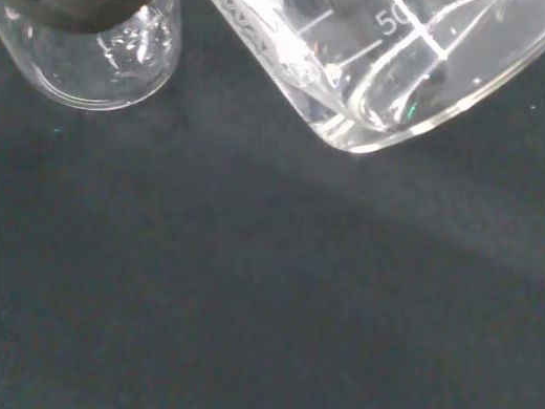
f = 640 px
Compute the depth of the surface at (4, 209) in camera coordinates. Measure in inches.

approximately 9.2 inches

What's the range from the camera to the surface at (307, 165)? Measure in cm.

approximately 25.0 centimeters

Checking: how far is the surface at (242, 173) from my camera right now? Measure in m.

approximately 0.246 meters

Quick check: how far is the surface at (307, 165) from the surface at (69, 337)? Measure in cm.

approximately 10.6 centimeters

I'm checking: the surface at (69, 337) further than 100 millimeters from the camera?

yep

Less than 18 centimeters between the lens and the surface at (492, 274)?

nope

